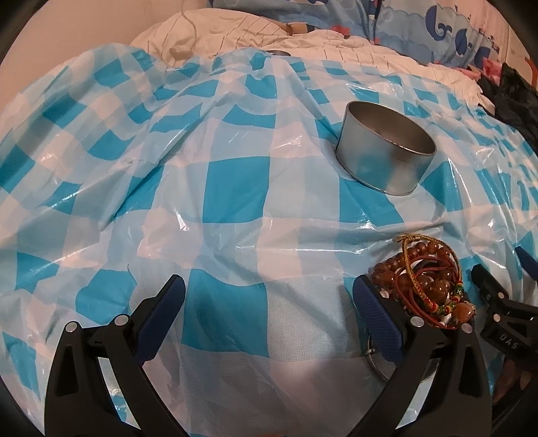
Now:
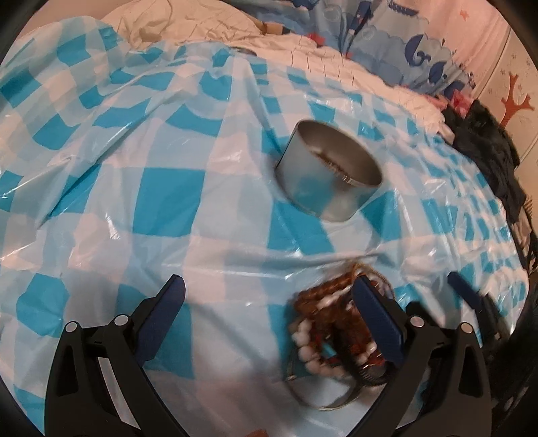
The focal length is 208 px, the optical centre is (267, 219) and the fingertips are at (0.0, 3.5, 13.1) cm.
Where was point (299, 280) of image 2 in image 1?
[372, 252]
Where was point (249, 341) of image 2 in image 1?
[327, 315]
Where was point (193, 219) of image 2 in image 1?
[263, 203]
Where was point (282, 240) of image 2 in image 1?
[352, 213]
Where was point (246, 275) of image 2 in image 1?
[320, 251]
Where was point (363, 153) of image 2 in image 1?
[413, 128]
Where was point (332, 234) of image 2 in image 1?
[398, 206]
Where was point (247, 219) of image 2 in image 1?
[316, 196]
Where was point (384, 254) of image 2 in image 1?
[449, 223]
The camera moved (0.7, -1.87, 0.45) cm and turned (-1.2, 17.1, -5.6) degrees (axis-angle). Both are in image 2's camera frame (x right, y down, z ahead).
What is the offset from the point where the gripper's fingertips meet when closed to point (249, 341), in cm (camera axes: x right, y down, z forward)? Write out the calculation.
In image 1: (327, 315)
Lens distortion: too large to triangulate
Estimated depth ≈ 11.2 cm
Right of the camera ≈ -1.1 cm
Down from the camera ≈ 7.5 cm
Offset = (right, down, depth) - fingertips = (-1.1, 7.5, 11.2) - (0.0, 3.5, 13.1) = (-1.1, 4.0, -1.9) cm
Between the fingers? no
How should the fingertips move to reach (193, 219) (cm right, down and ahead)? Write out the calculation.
In image 1: (263, 203)
Lens distortion: small
With the camera's turn undone = (263, 203) rotated by (1.2, -17.1, 5.6) degrees = (201, 194)
Parallax in y = 194 - 219 = -25 px
Pixels from centre = 194 - 219 = -25 px
Depth = (focal length * move down - pixels from centre * move ahead) / parallax = (208 * (-1.87) - (-25) * 0.45) / (-25) = (-388.96 - (-11.25)) / (-25) = -377.71 / (-25) = 15.1 cm
Right of the camera ≈ -5.7 cm
Down from the camera ≈ 0.0 cm
Offset = (right, down, depth) - fingertips = (-5.7, 0.0, 15.1) - (0.0, 3.5, 13.1) = (-5.7, -3.5, 2.0) cm
Between the fingers? no
